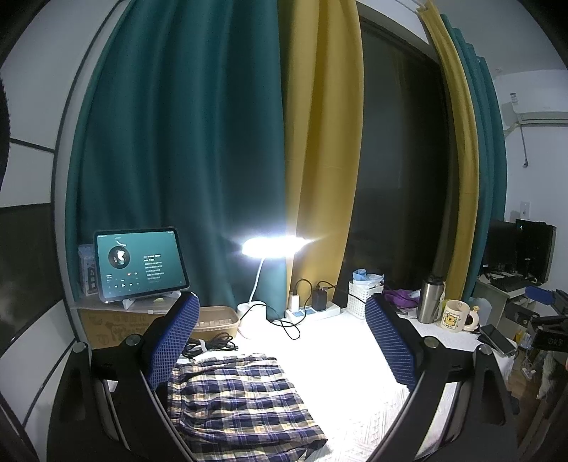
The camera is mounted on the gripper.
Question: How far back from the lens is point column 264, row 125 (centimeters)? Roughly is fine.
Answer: The depth is 50 centimeters.

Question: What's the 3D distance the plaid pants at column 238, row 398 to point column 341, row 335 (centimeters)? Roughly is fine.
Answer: Just about 39 centimeters.

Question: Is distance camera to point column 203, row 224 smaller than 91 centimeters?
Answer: Yes.

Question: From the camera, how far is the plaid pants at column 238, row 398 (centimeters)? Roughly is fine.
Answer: It's 31 centimeters away.

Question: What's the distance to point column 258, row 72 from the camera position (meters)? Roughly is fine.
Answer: 0.46 meters, roughly.

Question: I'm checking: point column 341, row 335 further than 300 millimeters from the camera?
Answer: Yes.

